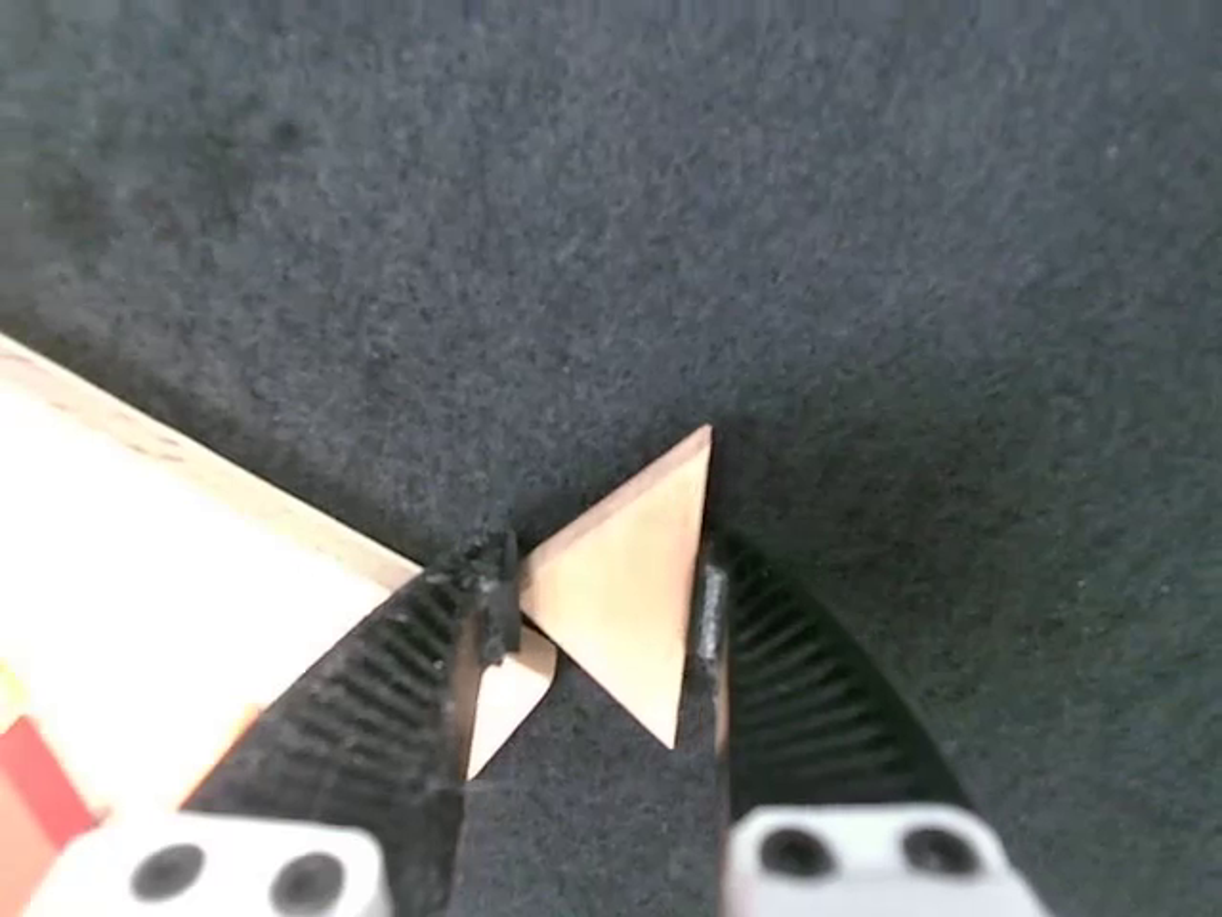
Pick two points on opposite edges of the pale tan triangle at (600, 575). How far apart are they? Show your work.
Actual size ≈ 2.4 cm
Endpoints: (523, 566), (692, 587)
Size in the image = √((692 - 523)² + (587 - 566)²) = 170 px
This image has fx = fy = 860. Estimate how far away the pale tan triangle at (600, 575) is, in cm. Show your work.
Depth = focal length × actual size / size in the image = 860 × 2.4 / 170 = 12.1 cm
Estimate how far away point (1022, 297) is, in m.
0.11
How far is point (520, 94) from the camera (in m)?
0.10
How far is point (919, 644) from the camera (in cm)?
13.1
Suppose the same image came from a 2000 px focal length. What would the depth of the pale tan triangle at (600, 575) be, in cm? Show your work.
Depth = focal length × actual size / size in the image = 2000 × 2.4 / 170 = 28.2 cm
